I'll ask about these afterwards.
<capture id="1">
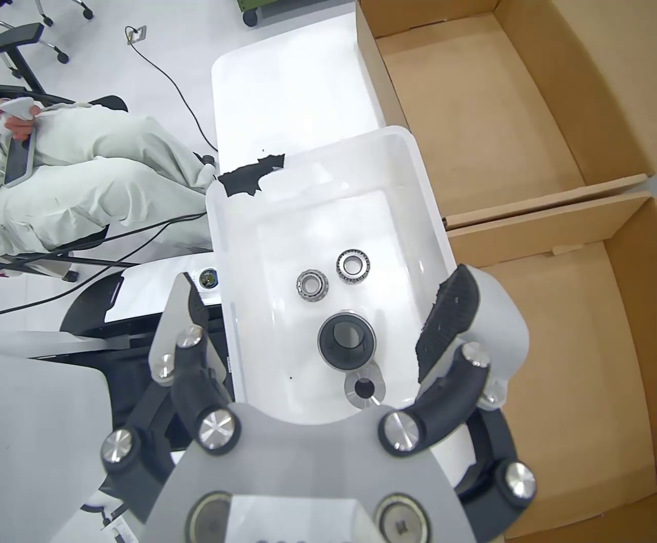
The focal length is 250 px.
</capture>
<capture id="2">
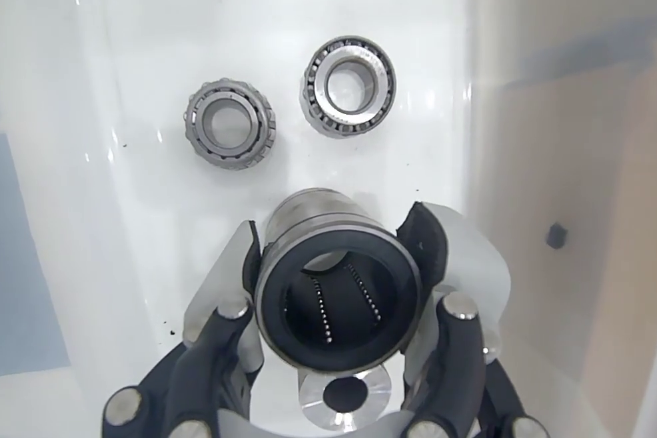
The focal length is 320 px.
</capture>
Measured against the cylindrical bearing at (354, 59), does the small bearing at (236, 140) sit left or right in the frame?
left
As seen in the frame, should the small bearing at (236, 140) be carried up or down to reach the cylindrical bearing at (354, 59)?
up
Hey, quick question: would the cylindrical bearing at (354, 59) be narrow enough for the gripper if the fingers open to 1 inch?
no
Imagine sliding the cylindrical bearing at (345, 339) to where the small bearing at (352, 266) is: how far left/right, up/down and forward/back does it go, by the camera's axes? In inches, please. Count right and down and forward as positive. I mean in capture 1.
(0.5, -2.5, 2.5)
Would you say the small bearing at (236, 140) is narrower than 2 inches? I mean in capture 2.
yes
